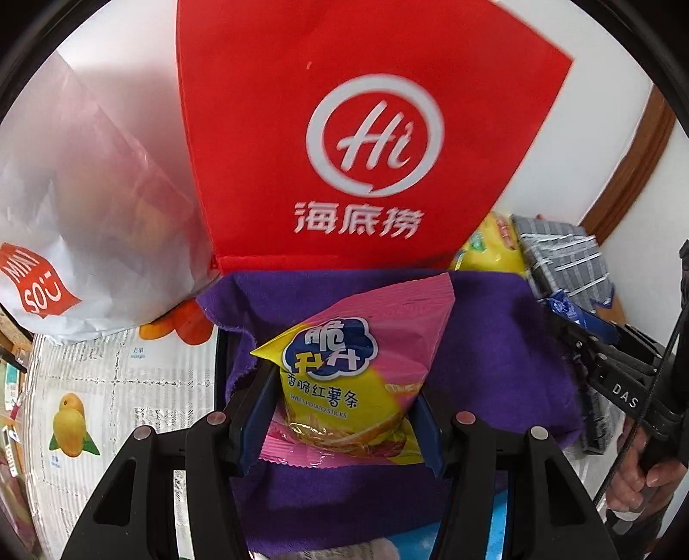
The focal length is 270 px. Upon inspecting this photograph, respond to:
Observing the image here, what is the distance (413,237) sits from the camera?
0.673ft

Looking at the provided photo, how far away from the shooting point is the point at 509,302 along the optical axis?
0.258 m

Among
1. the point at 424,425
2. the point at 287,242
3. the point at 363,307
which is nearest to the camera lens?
the point at 424,425

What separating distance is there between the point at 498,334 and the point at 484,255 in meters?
0.089

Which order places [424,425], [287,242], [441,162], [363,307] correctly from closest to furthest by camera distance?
[424,425], [363,307], [441,162], [287,242]

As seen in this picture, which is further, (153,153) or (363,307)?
(153,153)

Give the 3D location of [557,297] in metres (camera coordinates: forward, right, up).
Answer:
(0.169, 0.184, 0.002)

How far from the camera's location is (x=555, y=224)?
0.305 m

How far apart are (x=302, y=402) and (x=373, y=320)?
1.61 inches

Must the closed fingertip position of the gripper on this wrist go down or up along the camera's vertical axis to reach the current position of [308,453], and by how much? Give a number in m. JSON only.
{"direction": "down", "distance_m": 0.044}

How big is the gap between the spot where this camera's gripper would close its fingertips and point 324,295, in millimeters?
104

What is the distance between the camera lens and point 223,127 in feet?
0.363

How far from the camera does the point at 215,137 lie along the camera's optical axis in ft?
0.374

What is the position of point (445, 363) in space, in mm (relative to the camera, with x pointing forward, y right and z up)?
(222, 96, -58)

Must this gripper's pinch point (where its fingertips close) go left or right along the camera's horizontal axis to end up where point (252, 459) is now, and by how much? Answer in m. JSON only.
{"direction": "left", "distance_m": 0.027}

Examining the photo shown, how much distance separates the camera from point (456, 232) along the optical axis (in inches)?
8.05

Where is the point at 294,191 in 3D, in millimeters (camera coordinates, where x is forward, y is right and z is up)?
(158, -29, 70)

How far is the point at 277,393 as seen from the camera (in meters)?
0.097

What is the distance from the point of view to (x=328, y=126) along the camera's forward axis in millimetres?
123

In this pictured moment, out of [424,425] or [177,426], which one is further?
[177,426]

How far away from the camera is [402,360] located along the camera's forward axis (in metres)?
0.091

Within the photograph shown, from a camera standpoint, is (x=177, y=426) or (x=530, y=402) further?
(x=530, y=402)

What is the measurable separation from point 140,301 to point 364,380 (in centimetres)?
19.1

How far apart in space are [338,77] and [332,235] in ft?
0.384

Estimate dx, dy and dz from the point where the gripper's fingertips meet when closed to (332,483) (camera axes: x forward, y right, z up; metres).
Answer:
(0.024, -0.005, -0.095)

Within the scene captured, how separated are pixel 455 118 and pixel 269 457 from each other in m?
0.226

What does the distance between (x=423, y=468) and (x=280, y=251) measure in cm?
20.3
